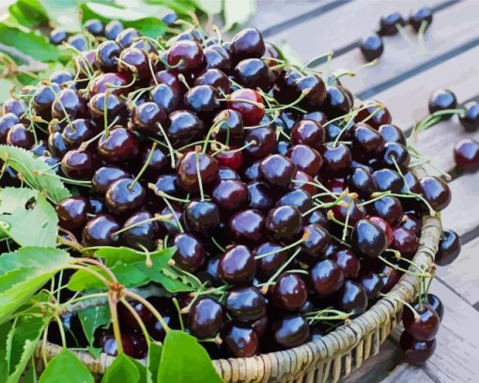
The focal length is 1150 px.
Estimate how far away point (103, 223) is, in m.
0.72
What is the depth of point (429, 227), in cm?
81.4
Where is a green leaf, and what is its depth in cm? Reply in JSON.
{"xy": [125, 18], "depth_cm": 102.9}
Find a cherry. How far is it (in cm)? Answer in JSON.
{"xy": [195, 168], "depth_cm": 71.8}
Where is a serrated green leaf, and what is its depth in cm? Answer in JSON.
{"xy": [94, 320], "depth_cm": 70.1}
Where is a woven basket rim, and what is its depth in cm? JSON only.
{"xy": [328, 340], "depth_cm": 71.1}
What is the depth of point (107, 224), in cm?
72.5
